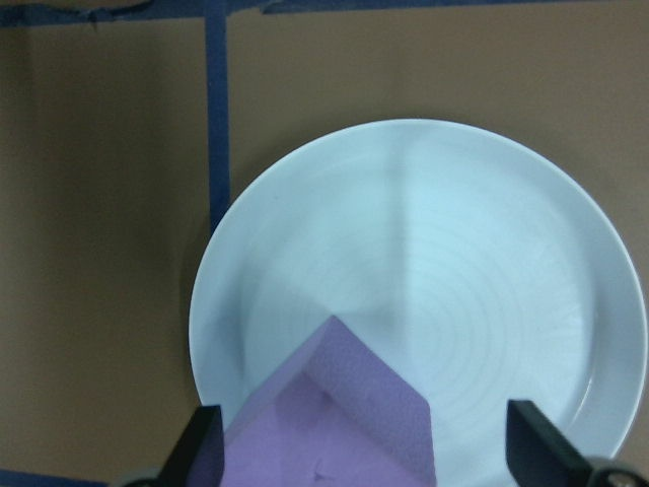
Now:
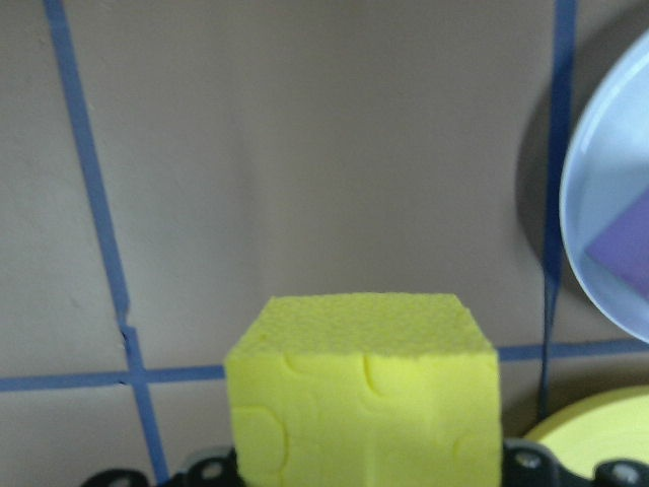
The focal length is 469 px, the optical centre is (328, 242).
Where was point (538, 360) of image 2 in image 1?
out of view
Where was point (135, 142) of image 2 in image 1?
out of view
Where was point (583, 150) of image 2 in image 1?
[235, 277]
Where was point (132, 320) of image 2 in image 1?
out of view
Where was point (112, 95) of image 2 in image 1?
out of view
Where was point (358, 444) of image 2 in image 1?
out of view
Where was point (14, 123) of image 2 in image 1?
out of view
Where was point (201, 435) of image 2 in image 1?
out of view
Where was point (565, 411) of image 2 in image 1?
out of view
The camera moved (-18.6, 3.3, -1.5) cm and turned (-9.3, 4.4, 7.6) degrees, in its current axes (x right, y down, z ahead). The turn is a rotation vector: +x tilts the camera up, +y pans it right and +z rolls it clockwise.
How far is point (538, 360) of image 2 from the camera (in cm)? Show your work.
Match in image 1: out of view, so can't triangulate
Depth ≈ 27.6 cm
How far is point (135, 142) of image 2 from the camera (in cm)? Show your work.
Match in image 1: out of view, so can't triangulate
Depth ≈ 24.6 cm
